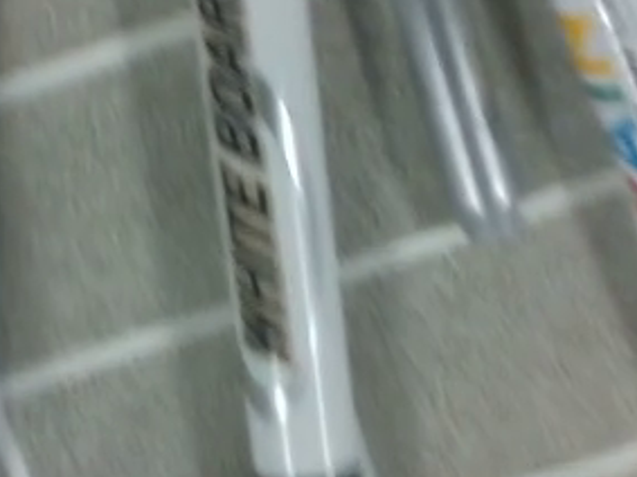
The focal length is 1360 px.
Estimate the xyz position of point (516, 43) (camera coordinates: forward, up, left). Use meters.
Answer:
(0.195, 0.027, -0.027)

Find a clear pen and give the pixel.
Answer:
(417,16)

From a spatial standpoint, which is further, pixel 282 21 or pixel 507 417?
pixel 507 417

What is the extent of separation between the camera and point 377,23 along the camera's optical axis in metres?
0.192

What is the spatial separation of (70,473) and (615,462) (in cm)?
7.9

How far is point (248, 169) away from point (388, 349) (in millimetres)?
37

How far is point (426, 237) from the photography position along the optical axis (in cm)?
19.6

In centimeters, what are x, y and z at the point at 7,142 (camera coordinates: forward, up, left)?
(18.7, 1.3, 4.3)

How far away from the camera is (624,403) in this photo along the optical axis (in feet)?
0.663

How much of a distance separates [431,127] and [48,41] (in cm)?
5.4

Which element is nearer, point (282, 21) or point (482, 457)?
point (282, 21)

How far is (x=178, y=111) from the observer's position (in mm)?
190

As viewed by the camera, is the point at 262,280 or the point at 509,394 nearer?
the point at 262,280

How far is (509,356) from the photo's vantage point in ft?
0.654

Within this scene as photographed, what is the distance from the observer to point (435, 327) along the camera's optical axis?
19.8 cm

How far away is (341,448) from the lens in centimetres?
18.4

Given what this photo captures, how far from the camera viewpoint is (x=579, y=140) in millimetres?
197
